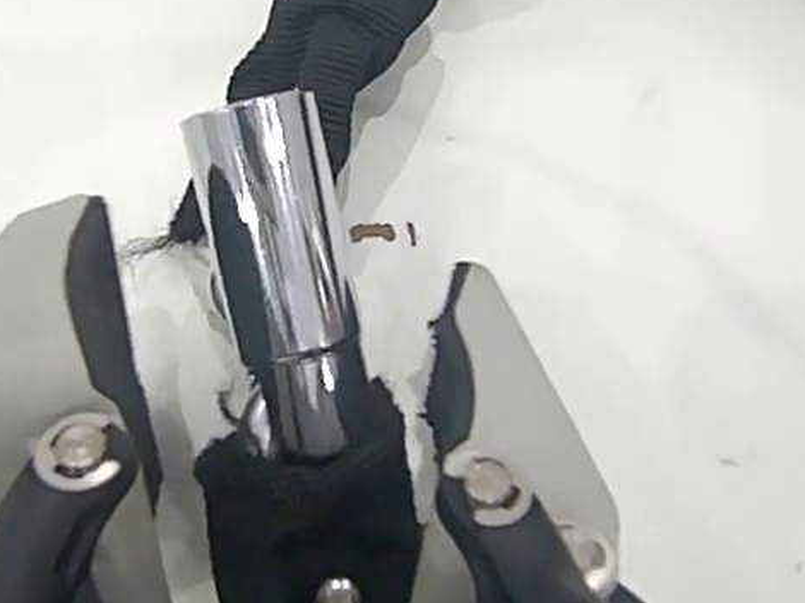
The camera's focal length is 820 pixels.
how long is the shiny metal tube @ (266, 191) actually, not in the image ~1.9 in
Set the gripper width for the shiny metal tube @ (266, 191): how wide is it? ~0.7 in
What is the distance between the camera and the shiny metal tube @ (266, 191)? ~4.3 in
